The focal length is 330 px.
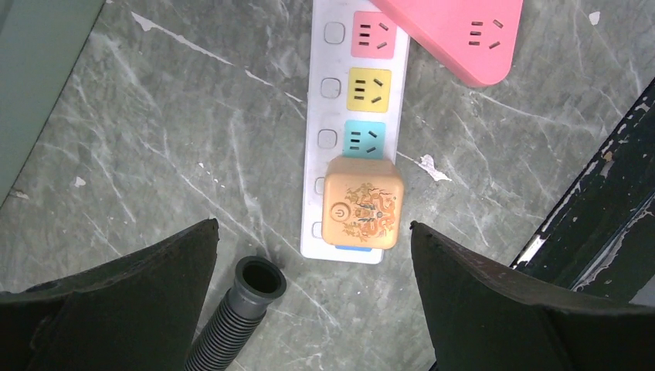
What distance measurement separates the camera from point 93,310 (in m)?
0.07

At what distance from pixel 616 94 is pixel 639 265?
0.547 ft

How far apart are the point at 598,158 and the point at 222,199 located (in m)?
0.36

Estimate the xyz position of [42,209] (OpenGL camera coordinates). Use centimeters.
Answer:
(-31.0, -2.3, -36.0)

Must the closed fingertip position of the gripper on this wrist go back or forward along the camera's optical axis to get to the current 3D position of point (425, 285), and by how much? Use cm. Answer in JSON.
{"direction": "back", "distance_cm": 2.5}

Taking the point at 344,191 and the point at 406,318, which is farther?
the point at 406,318

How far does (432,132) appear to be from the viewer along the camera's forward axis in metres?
0.31

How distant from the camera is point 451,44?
0.23 meters

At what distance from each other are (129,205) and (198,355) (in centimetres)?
17.4

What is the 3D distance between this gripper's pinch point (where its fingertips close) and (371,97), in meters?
0.16

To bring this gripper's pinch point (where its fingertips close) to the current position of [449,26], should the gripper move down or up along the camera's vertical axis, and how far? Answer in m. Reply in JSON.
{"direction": "up", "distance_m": 0.129}

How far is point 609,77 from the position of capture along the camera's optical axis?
0.28 m

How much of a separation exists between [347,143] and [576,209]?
0.754 feet

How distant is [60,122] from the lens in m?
0.33

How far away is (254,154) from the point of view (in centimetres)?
32.5

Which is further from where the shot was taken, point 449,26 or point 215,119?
point 215,119

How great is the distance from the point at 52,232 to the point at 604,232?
22.63 inches

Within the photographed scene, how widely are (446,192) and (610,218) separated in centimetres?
15.7

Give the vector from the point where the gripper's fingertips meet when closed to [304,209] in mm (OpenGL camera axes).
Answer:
(-14, -2, -155)

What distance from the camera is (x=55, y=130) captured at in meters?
0.33

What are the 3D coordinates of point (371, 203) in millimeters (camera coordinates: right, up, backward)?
(32, -11, -236)

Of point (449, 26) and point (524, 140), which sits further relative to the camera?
point (524, 140)

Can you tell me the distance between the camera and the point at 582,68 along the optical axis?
28.2 centimetres

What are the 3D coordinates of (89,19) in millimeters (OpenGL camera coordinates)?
(-209, 148, -291)

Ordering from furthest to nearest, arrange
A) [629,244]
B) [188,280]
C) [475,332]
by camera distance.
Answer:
[629,244] → [188,280] → [475,332]

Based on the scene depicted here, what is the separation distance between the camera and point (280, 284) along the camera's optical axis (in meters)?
0.33

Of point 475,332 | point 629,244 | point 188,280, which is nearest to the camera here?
point 475,332
